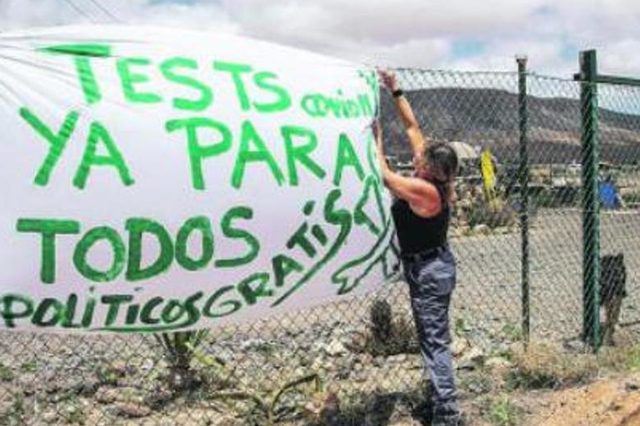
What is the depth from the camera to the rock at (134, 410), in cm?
501.2
